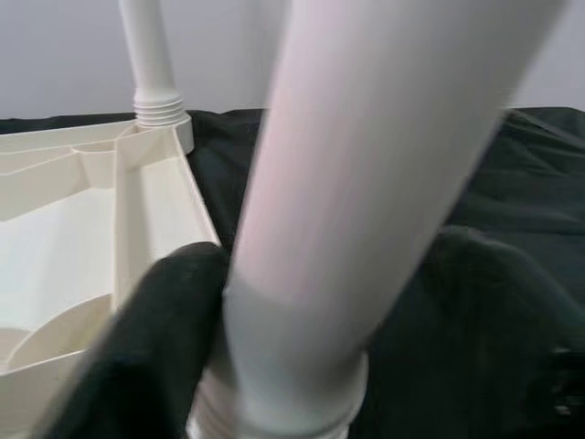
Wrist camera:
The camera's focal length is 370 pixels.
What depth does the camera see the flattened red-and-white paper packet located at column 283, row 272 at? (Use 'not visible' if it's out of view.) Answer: not visible
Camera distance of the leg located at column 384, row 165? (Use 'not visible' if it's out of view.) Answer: About 6.0cm
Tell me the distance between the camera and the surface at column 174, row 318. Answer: About 6.0cm
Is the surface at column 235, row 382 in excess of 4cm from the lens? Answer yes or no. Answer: Yes
